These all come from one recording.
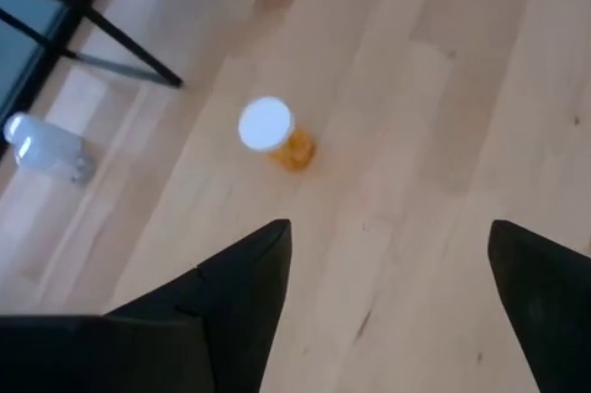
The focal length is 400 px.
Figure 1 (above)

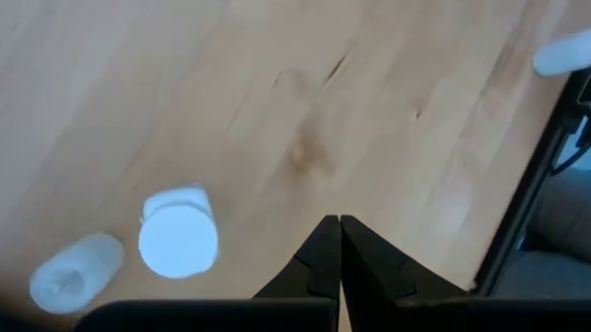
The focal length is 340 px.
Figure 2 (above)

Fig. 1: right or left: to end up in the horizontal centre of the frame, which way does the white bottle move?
right

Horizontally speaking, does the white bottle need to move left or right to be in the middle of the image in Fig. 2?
right

